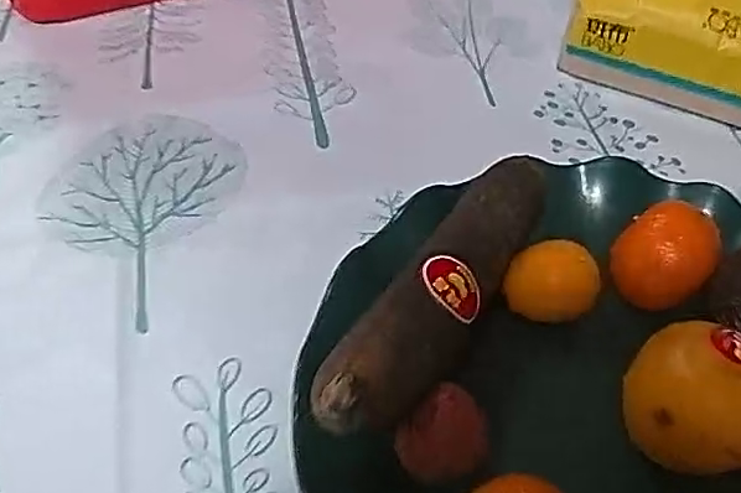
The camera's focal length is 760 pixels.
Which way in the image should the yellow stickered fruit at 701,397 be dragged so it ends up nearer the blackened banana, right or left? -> left
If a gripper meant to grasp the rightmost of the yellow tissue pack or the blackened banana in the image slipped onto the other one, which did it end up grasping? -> the blackened banana
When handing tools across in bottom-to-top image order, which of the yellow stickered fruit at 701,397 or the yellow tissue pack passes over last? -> the yellow tissue pack
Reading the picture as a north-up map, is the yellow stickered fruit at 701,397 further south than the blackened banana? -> yes
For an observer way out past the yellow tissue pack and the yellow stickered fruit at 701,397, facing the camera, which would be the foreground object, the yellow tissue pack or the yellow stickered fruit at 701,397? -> the yellow tissue pack
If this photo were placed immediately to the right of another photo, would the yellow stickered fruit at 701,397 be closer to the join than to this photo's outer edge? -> no
